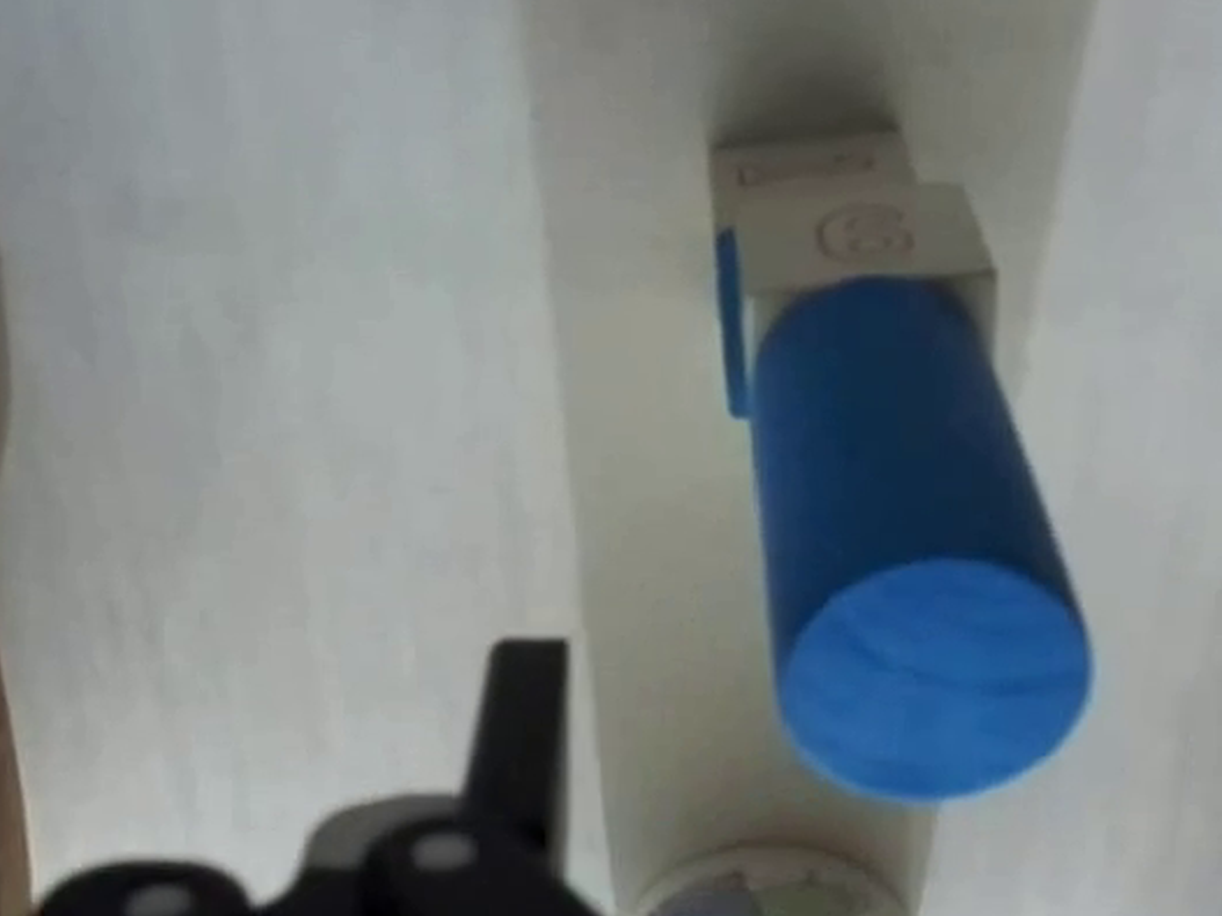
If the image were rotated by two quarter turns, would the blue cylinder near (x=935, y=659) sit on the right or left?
Left.
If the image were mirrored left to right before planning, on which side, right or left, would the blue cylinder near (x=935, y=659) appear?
Left.
